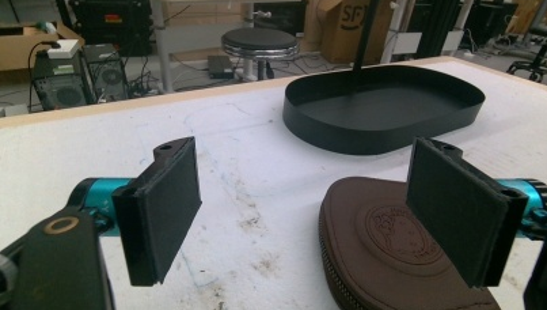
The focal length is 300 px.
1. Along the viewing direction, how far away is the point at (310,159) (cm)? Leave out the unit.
29.1
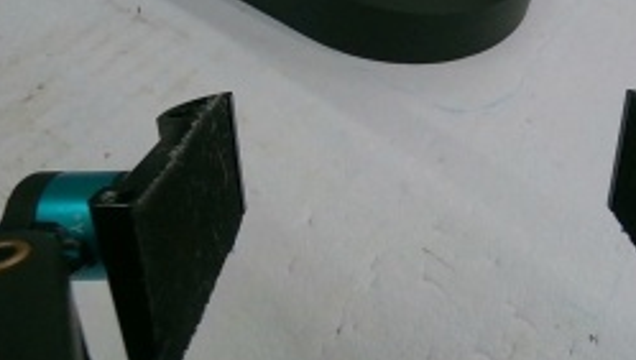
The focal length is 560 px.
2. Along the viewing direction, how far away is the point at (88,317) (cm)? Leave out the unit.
18.4
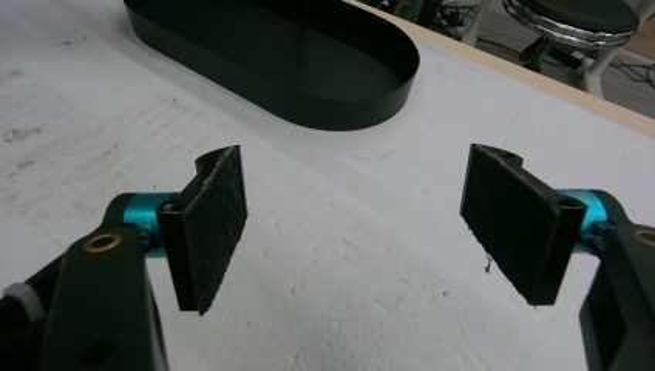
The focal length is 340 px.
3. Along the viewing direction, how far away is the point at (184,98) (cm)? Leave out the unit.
26.8
